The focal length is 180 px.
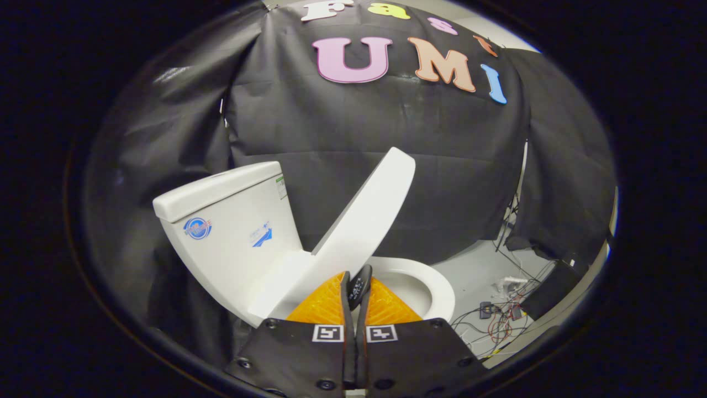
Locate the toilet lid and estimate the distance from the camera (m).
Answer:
(362, 221), 0.128 m

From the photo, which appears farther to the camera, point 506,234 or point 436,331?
point 506,234

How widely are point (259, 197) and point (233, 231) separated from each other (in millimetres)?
116

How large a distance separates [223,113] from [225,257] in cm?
62.8

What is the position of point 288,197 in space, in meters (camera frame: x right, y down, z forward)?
(-0.273, -0.041, 0.684)

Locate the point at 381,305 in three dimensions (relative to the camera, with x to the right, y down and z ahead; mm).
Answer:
(14, 66, 89)

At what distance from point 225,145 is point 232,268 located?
1.654 ft

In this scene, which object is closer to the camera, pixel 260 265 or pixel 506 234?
pixel 260 265

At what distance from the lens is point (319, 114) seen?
1.858 feet

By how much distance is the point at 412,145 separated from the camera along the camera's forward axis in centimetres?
64.0

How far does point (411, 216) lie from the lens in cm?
77.9

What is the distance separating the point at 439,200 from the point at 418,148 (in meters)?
0.284

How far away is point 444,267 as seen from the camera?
948 millimetres

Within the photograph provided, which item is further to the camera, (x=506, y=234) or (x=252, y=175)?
(x=506, y=234)

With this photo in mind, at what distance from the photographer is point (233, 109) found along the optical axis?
47.8 centimetres

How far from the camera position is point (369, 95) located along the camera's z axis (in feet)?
1.785

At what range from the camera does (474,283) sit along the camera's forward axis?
0.792 m

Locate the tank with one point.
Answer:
(232, 232)

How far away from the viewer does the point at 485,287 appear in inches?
29.36
